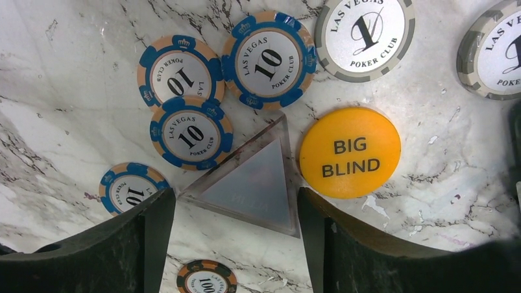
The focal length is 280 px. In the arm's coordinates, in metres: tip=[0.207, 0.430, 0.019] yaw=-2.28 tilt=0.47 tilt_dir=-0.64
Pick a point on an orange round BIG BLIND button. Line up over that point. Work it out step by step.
Orange round BIG BLIND button: at (350, 152)
Spot straight below the gripper: (238, 189)
Offset right in the image ~ 0.056 m
Offset up in the image ~ 0.024 m
Image right, in the arm's axes = (cos(yaw), sin(yaw)) = (cos(-2.28), sin(-2.28)) = (-0.651, -0.759)
Image up, in the arm's axes = (-sin(yaw), cos(yaw)) = (0.759, -0.651)
Move = offset right * image right + offset up * image up = 0.056 * (-0.651, -0.759) + 0.024 * (0.759, -0.651) = (-0.018, -0.058) m
New position = tip + move = (0.207, 0.430) + (-0.018, -0.058) = (0.189, 0.372) m
Length of the move = sqrt((-0.018)**2 + (-0.058)**2) = 0.061 m
Lined up to begin with (within 0.02 m)? 0.061 >= 0.02, so no
